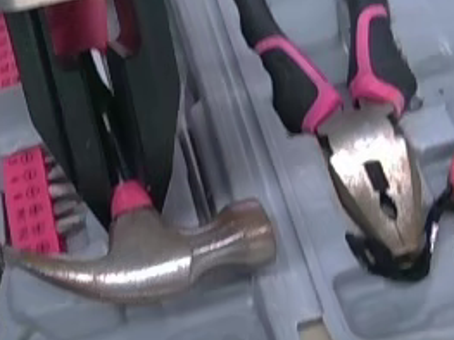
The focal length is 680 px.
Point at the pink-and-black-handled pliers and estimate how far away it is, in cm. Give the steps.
Position in the image: (372, 163)
Edges: (283, 123), (415, 77)
Span in the image = sqrt((415 - 283)**2 + (123 - 77)**2) = 140 px
Actual span ~ 4.8 cm
Depth = focal length * actual span / span in the image = 680 * 4.8 / 140 = 23.3 cm
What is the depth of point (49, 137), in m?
0.182
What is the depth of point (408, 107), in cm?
23.4
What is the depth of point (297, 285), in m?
0.206
